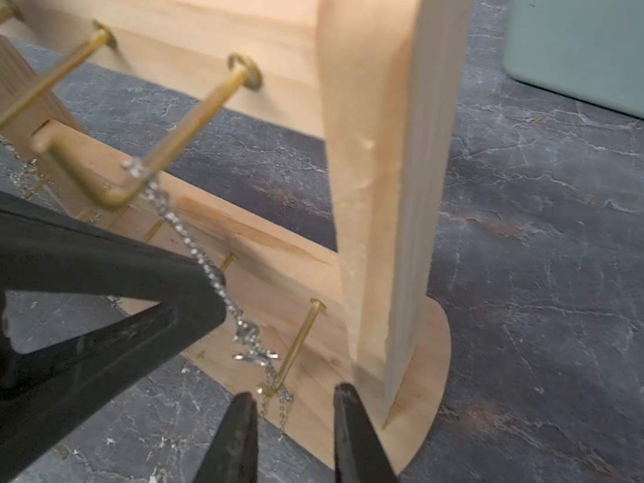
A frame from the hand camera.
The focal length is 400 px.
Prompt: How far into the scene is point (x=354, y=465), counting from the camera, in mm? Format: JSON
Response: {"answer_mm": 75}

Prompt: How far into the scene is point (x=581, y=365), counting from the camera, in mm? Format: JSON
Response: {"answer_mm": 200}

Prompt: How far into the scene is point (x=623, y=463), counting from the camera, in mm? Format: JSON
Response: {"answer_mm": 181}

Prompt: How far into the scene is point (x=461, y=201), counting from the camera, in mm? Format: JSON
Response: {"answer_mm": 252}

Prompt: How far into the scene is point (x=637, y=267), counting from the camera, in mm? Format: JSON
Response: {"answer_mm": 219}

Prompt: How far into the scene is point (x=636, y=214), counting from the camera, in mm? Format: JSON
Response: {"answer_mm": 233}

